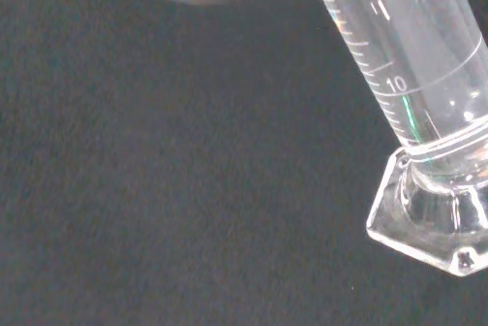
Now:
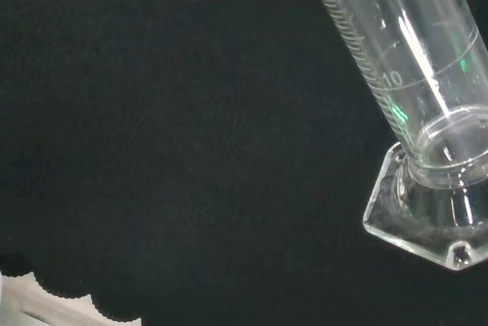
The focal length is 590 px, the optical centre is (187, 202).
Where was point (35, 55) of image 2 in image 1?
[48, 165]
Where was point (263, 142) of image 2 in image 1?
[297, 280]
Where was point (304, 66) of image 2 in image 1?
[343, 193]
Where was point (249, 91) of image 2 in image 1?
[279, 218]
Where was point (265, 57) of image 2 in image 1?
[298, 181]
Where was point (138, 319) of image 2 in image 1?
out of view
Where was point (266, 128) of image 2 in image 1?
[300, 264]
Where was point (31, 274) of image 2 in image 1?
out of view
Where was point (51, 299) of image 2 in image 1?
out of view
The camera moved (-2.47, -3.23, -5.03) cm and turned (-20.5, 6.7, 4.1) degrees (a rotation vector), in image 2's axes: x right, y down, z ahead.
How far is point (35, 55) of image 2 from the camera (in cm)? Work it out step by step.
Same point in image 1: (48, 165)
Lens distortion: small
With the camera's turn undone = (48, 165) rotated by (20.5, -6.7, -4.1) degrees = (-55, -53)
Shift in y = -53 - 55 = -108 px
Pixels from centre = -53 - 202 = -255 px
Depth = (focal length * move down - pixels from centre * move ahead) / shift = (590 * (-3.23) - (-255) * (-5.03)) / (-108) = (-1905.7 - 1282.65) / (-108) = -3188.35 / (-108) = 29.5 cm
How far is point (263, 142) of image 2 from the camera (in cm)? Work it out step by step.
Same point in image 1: (297, 280)
Lens distortion: small
With the camera's turn undone = (297, 280) rotated by (20.5, -6.7, -4.1) degrees = (225, 61)
Shift in y = 61 - 142 = -81 px
Pixels from centre = 61 - 202 = -141 px
Depth = (focal length * move down - pixels from centre * move ahead) / shift = (590 * (-3.23) - (-141) * (-5.03)) / (-81) = (-1905.7 - 709.23) / (-81) = -2614.93 / (-81) = 32.3 cm
